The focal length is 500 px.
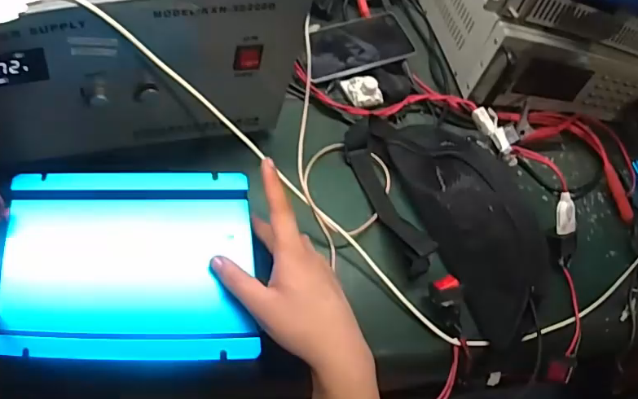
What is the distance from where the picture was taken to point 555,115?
0.726m

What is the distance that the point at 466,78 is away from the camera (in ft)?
2.272

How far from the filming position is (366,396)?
0.370m

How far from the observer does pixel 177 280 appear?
401mm

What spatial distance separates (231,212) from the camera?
437mm

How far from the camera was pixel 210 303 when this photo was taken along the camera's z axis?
400 mm

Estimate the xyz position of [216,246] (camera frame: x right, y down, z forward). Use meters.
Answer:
(-0.086, 0.040, 0.418)

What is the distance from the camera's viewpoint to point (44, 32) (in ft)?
1.116

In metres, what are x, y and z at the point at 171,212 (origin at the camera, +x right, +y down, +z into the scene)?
(-0.129, 0.011, 0.426)

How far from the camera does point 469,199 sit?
1.794 feet

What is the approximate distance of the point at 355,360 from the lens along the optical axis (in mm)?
373

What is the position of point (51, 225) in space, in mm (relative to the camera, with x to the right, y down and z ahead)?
(-234, 24, 396)
